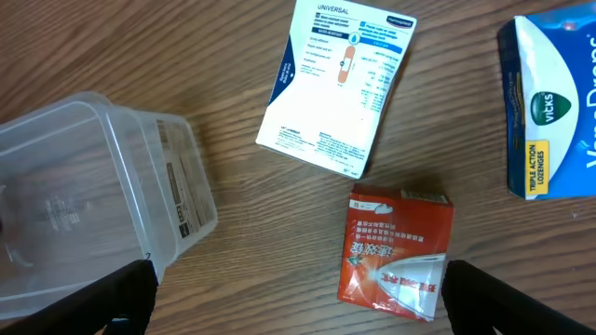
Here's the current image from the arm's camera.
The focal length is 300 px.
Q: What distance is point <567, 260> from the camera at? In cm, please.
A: 21.3 cm
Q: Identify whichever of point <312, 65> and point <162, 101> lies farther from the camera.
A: Point <162, 101>
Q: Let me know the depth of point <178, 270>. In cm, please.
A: 30.7 cm
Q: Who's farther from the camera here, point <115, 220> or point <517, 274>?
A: Point <115, 220>
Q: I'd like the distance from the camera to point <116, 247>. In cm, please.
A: 32.5 cm
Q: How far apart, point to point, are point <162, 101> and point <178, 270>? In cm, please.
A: 16.9 cm
